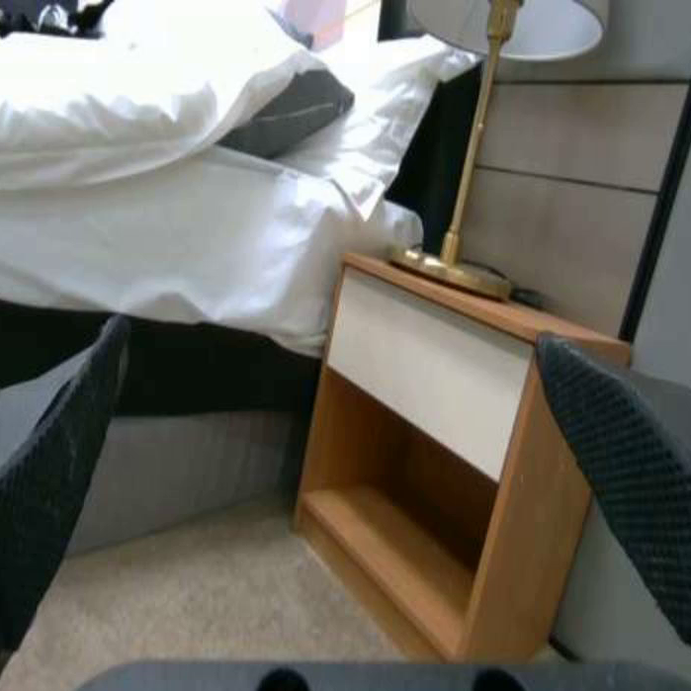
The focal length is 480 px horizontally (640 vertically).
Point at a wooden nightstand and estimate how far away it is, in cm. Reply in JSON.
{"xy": [444, 497], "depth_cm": 97.9}
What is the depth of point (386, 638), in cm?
75.0
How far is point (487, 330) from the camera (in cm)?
61.9
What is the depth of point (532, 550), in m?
0.69
